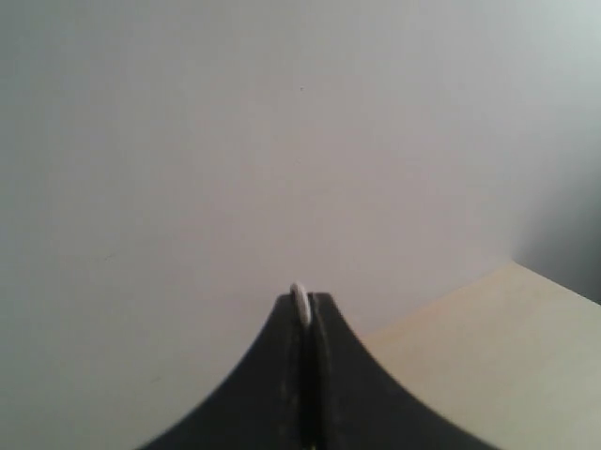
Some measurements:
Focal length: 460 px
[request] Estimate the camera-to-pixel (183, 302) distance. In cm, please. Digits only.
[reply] 70.8
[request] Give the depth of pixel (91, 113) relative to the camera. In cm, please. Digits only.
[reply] 54.8
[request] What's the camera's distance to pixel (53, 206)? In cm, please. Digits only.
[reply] 56.2
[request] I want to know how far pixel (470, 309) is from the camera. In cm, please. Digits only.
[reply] 103.0
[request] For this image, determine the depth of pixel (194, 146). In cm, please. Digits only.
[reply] 62.8
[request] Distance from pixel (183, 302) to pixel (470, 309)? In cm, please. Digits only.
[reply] 64.9
